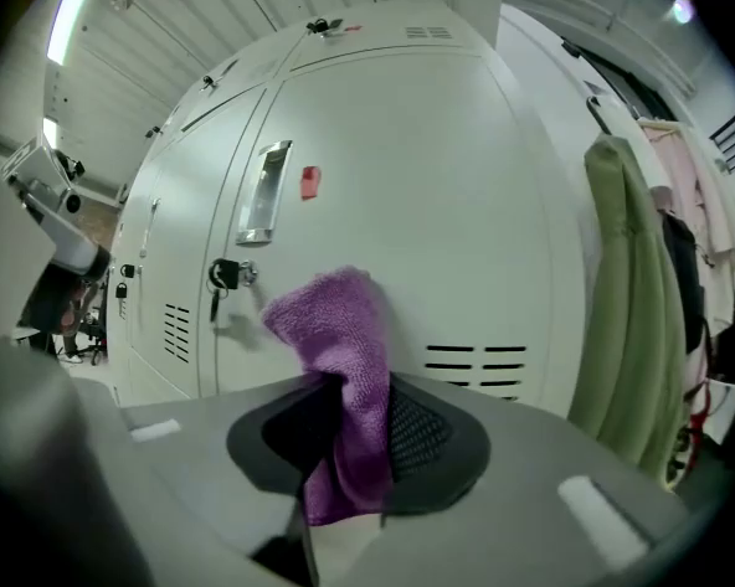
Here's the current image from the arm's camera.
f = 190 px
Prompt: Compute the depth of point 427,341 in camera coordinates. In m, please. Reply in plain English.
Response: Looks like 0.114 meters.

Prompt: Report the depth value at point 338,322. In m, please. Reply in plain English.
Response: About 0.088 meters.

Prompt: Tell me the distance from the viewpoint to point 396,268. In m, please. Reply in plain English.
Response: 0.120 meters from the camera.

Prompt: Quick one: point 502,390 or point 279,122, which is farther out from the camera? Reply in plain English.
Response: Farther: point 279,122

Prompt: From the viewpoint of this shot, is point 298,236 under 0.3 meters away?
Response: yep

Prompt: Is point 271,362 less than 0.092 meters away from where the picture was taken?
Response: nope

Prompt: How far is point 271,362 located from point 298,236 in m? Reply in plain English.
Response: The distance is about 0.101 meters.

